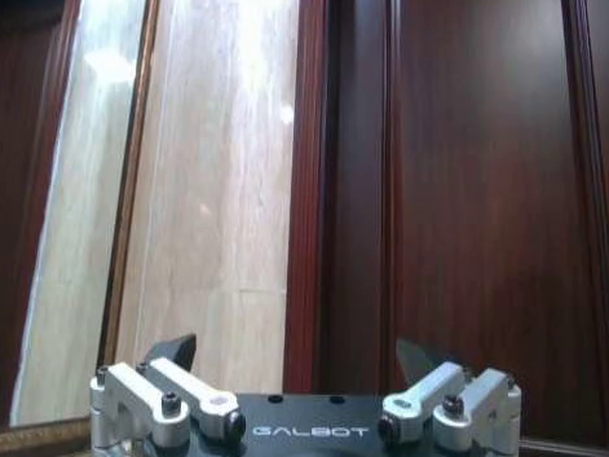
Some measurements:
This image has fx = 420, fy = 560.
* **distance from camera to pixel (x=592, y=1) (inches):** 36.6
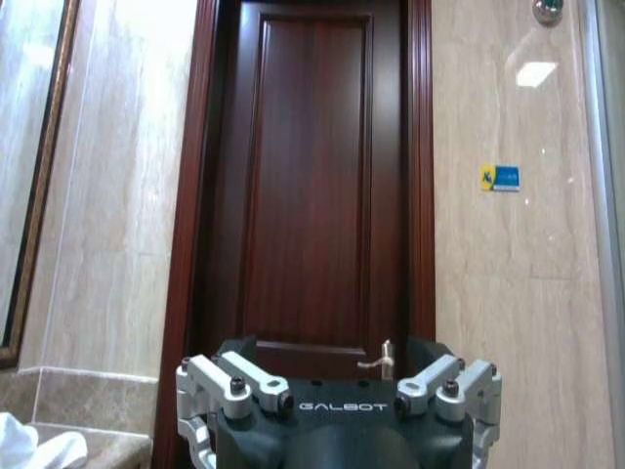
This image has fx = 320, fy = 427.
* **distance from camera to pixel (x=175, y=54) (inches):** 42.4
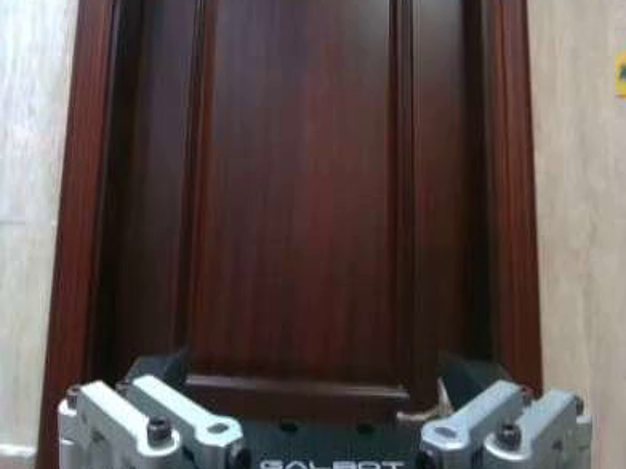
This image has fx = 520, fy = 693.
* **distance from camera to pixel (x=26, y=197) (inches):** 35.1
